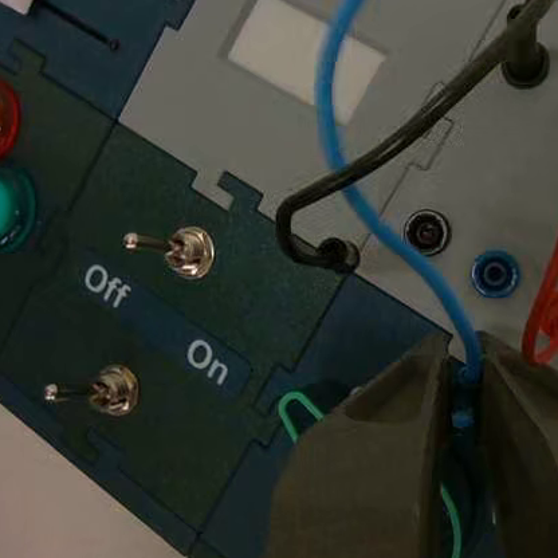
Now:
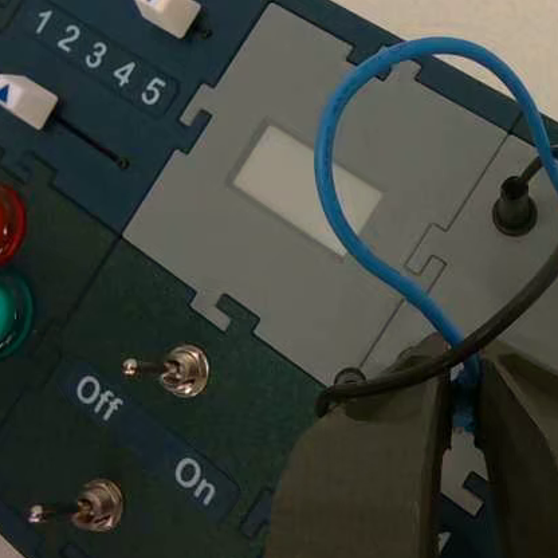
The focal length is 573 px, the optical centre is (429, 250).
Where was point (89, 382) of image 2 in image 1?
[96, 271]
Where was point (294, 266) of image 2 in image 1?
[295, 137]
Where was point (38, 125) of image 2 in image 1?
[23, 10]
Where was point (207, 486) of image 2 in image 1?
[219, 366]
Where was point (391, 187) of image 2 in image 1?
[394, 47]
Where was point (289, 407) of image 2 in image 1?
[297, 282]
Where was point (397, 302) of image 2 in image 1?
[404, 167]
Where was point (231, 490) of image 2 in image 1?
[244, 369]
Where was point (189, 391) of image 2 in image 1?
[195, 272]
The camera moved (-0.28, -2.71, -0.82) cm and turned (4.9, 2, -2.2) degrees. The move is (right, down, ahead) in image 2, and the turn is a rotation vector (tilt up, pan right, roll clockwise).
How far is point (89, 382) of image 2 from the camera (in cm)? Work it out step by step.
In image 1: (96, 271)
Lens distortion: small
Without the rotation = (96, 271) rotated by (-4.9, -2, 2.2) degrees = (65, 308)
Disparity in y = 308 - 382 = -74 px
Pixels from centre = 308 - 250 = 58 px
Depth = (focal length × move down - pixels from centre × move ahead) / disparity = (573 × (-2.71) - 58 × (-0.82)) / (-74) = (-1552.83 - (-47.56)) / (-74) = -1505.27 / (-74) = 20.3 cm
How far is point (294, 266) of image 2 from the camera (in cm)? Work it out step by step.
In image 1: (295, 137)
Lens distortion: small
Without the rotation = (295, 137) rotated by (-4.9, -2, 2.2) degrees = (279, 181)
Disparity in y = 181 - 266 = -85 px
Pixels from centre = 181 - 250 = -69 px
Depth = (focal length × move down - pixels from centre × move ahead) / disparity = (573 × (-2.71) - (-69) × (-0.82)) / (-85) = (-1552.83 - 56.58) / (-85) = -1609.41 / (-85) = 18.9 cm
